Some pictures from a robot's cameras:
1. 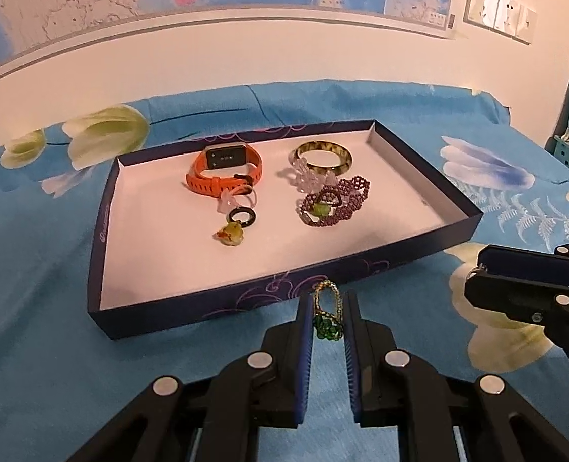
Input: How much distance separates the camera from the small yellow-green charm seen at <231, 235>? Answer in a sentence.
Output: I'd say 227 mm.
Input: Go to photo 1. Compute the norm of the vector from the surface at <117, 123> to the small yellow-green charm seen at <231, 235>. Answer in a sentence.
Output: It comes to 251 mm.
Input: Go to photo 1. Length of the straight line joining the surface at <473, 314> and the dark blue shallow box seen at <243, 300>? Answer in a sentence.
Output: That's roughly 159 mm.
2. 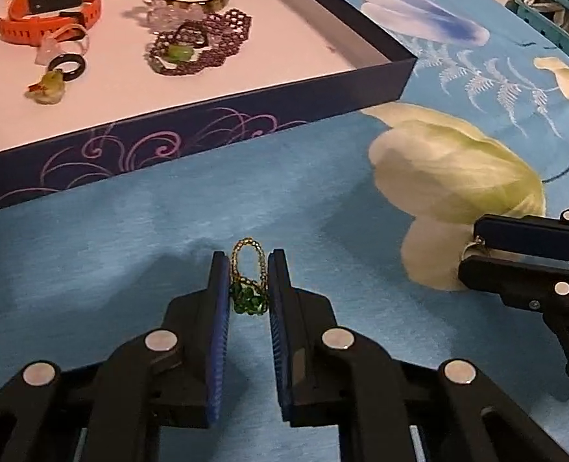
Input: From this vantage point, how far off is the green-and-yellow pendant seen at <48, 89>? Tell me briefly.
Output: Looks like 161 mm.
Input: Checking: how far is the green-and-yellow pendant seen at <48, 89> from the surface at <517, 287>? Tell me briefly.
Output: Estimated: 233 mm.
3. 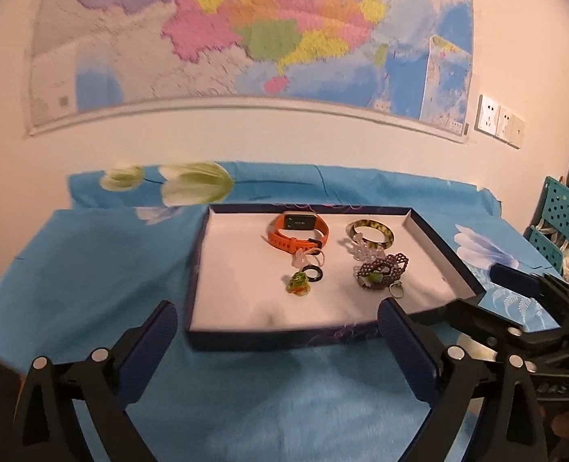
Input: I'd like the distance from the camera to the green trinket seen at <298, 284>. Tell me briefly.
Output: Roughly 228 mm.
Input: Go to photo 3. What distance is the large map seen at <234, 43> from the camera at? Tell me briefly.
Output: 289 mm.
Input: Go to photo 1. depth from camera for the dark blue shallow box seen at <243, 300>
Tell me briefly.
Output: Depth: 181 mm.
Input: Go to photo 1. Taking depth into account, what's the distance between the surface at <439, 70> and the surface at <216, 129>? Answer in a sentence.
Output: It comes to 398 mm.
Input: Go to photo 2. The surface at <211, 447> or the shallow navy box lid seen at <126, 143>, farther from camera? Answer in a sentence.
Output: That would be the shallow navy box lid seen at <126, 143>.
